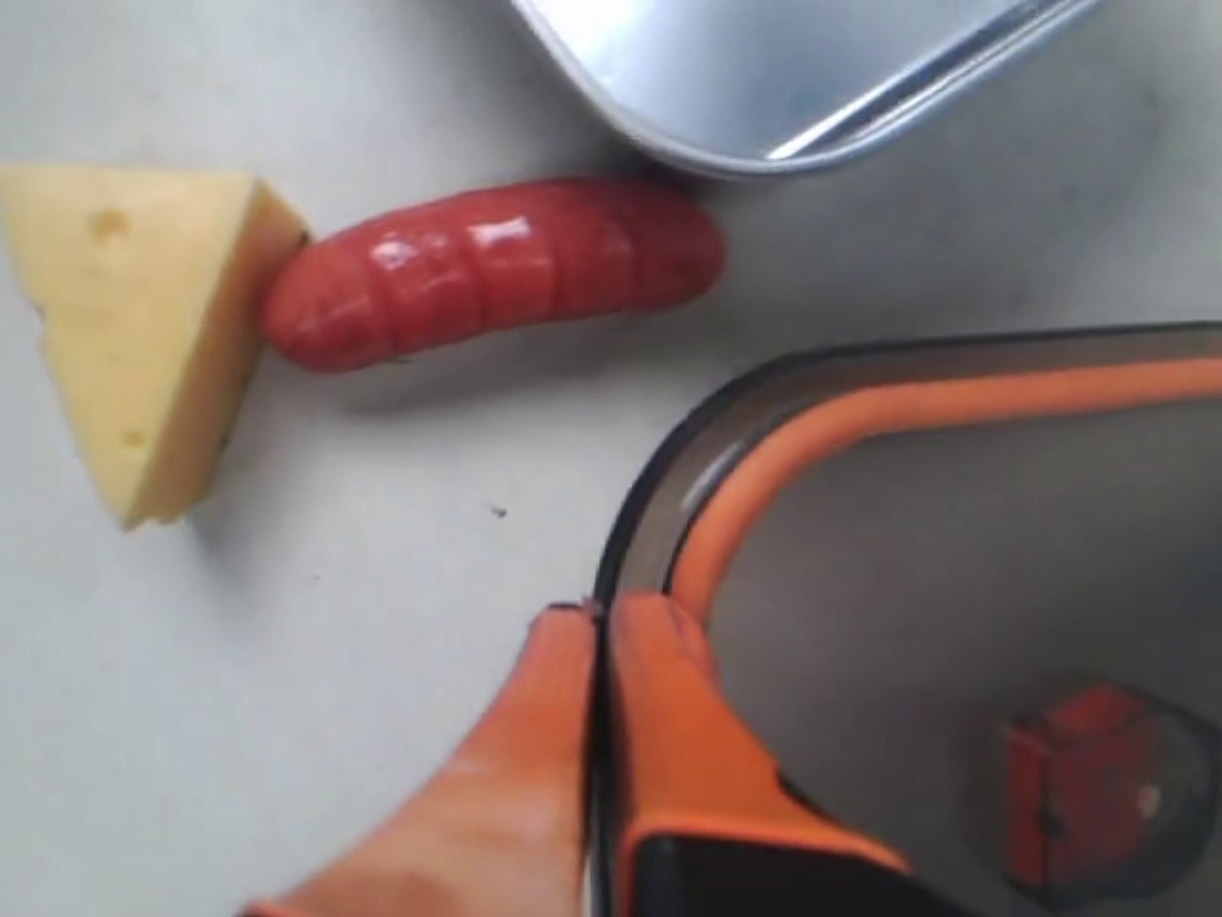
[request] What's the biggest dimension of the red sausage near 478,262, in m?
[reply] 0.092 metres
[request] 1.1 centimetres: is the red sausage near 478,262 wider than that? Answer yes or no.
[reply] yes
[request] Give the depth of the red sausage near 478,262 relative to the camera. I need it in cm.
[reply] 18.0 centimetres
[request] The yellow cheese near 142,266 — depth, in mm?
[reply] 176 millimetres
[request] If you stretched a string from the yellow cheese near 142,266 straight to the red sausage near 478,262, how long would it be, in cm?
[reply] 6.2 centimetres
